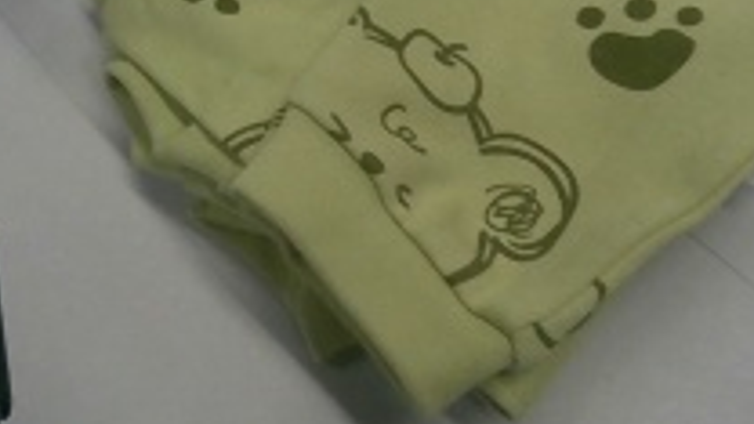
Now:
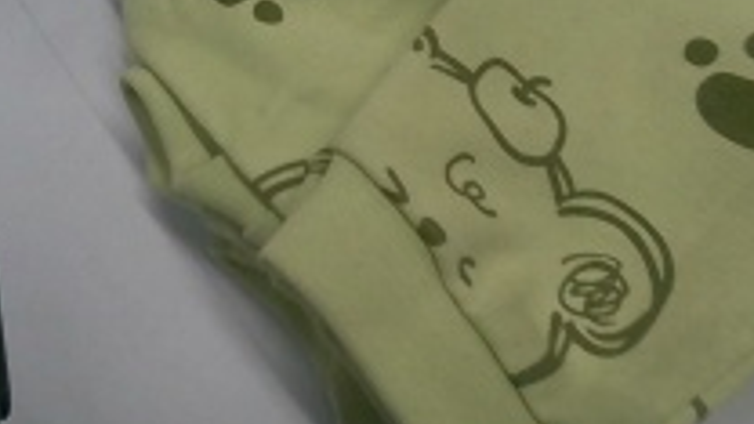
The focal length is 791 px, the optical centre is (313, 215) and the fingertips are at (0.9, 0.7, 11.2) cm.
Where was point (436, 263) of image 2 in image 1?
[377, 188]
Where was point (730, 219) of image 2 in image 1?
[621, 145]
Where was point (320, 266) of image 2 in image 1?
[281, 193]
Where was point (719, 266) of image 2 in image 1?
[613, 182]
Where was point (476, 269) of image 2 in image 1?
[412, 195]
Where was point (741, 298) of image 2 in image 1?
[631, 203]
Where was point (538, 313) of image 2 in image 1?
[467, 229]
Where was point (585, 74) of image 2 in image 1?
[495, 39]
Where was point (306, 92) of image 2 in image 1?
[263, 67]
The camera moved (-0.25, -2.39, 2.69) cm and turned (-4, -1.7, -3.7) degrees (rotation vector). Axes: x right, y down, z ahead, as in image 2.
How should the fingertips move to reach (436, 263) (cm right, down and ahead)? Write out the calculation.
In image 1: (377, 188)
Lens distortion: small
With the camera's turn undone = (377, 188) rotated by (4, 1.7, 3.7) degrees = (404, 137)
Disparity in y = 137 − 263 = -126 px
Pixels from centre = 137 − 215 = -78 px
Depth = (focal length × move down − pixels from centre × move ahead) / disparity = (791 × (-2.39) − (-78) × 2.69) / (-126) = (-1890.49 − (-209.82)) / (-126) = -1680.67 / (-126) = 13.3 cm
Right of the camera = (x − centre x) × depth / focal length = (436 − 313) × 13.3 / 791 = 2.1 cm
Down from the camera = (y − centre y) × depth / focal length = (263 − 215) × 13.3 / 791 = 0.8 cm
From the fingertips = (right, down, depth) − fingertips = (2.1, 0.8, 13.3) − (0.9, 0.7, 11.2) = (1.2, 0.1, 2.1) cm
Between the fingers? no
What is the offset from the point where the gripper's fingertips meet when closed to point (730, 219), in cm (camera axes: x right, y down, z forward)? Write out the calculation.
In image 1: (621, 145)
Lens distortion: small
With the camera's turn undone = (621, 145) rotated by (4, 1.7, 3.7) degrees = (657, 109)
Disparity in y = 109 − 219 = -110 px
Pixels from centre = 109 − 215 = -106 px
Depth = (focal length × move down − pixels from centre × move ahead) / disparity = (791 × (-2.39) − (-106) × 2.69) / (-110) = (-1890.49 − (-285.14)) / (-110) = -1605.35 / (-110) = 14.6 cm
Right of the camera = (x − centre x) × depth / focal length = (730 − 313) × 14.6 / 791 = 7.7 cm
Down from the camera = (y − centre y) × depth / focal length = (219 − 215) × 14.6 / 791 = 0.1 cm
From the fingertips = (right, down, depth) − fingertips = (7.7, 0.1, 14.6) − (0.9, 0.7, 11.2) = (6.8, -0.6, 3.4) cm
Between the fingers? no
